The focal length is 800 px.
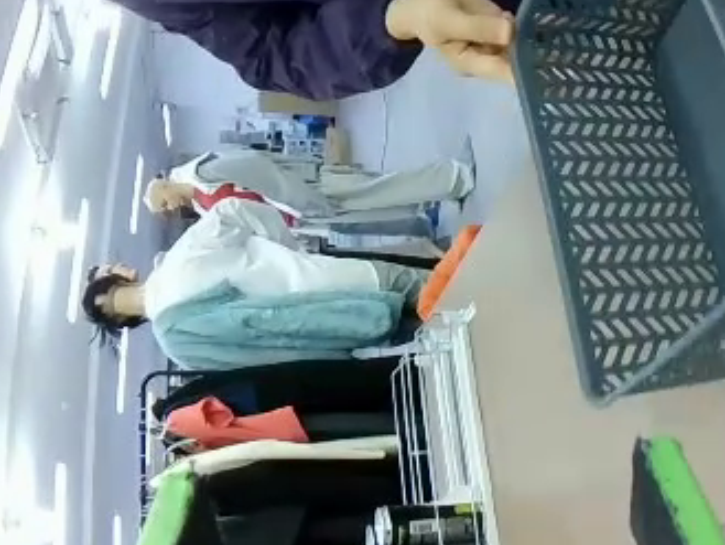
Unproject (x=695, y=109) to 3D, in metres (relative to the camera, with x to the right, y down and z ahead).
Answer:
(0.266, -0.129, 0.597)

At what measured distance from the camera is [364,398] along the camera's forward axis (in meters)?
1.82

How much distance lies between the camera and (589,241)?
0.55 m

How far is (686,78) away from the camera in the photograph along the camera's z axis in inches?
23.99

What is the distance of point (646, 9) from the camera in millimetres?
614

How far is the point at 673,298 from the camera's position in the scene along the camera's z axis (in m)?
0.55

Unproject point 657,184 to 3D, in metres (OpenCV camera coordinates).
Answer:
(0.227, -0.066, 0.588)

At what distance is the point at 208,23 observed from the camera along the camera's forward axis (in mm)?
843

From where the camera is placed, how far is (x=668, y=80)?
62.7 centimetres

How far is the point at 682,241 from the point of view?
570mm

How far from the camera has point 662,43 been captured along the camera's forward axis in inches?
25.08

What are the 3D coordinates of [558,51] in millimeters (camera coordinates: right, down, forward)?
(159, -180, 626)
